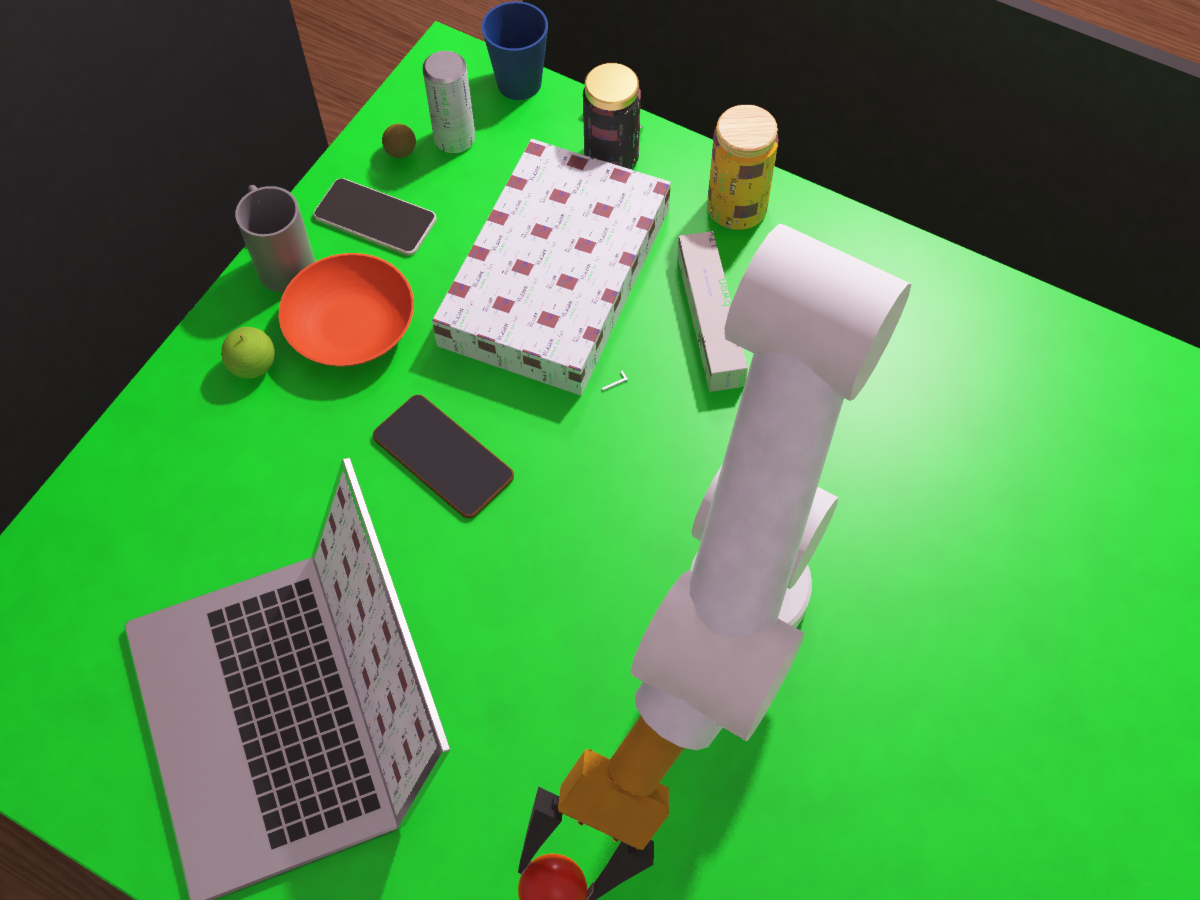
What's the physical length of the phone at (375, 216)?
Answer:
I'd guess 0.14 meters.
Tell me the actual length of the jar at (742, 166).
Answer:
0.16 meters or so.
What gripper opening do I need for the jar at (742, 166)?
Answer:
Maybe 0.07 meters.
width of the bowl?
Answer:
That'd be about 0.16 meters.
